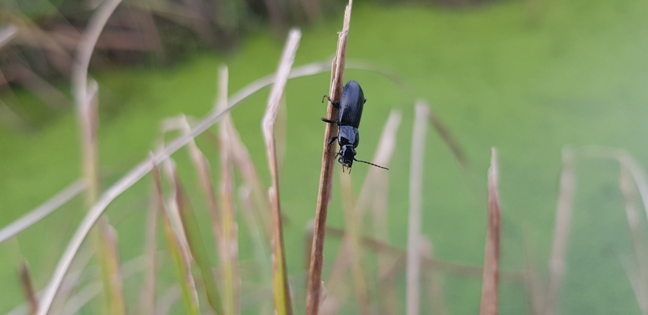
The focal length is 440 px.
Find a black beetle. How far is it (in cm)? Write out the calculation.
Position in the image: (348, 123)
Edge pixels: (348, 81), (349, 171)
Span in pixels = sqrt((349 - 348)^2 + (171 - 81)^2) = 90 px
Actual span ≈ 1.5 cm
Distance = focal length * actual span / span in pixels = 440 * 1.5 / 90 = 7.3 cm
